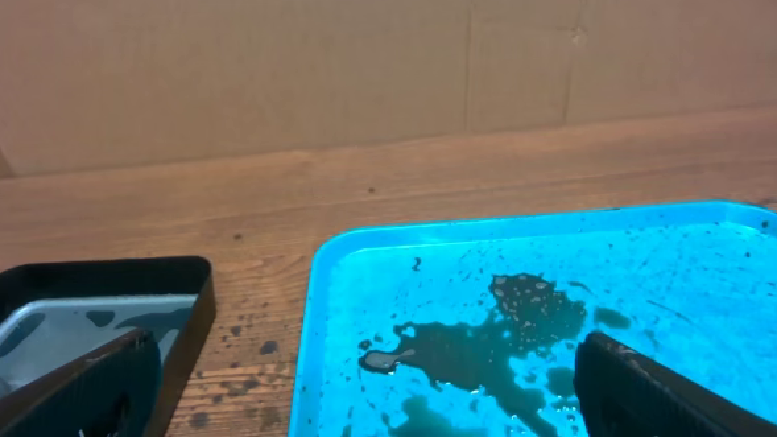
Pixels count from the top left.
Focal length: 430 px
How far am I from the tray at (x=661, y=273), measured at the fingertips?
approximately 33.5 cm

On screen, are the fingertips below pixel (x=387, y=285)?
yes

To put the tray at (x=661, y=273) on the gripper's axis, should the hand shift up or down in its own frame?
down

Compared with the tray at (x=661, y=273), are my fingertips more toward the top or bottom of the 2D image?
bottom

